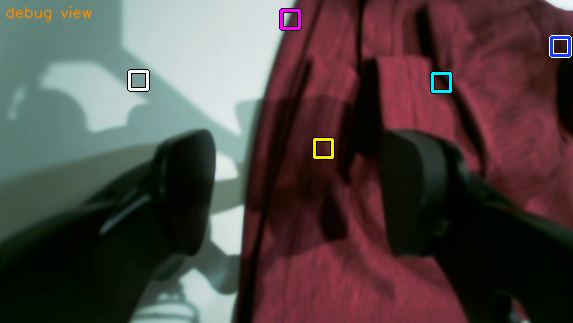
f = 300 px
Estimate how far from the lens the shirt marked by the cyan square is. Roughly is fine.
15 centimetres
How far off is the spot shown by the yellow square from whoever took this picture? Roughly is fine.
14 centimetres
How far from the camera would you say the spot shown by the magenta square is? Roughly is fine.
13 centimetres
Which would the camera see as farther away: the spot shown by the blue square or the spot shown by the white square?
The spot shown by the blue square
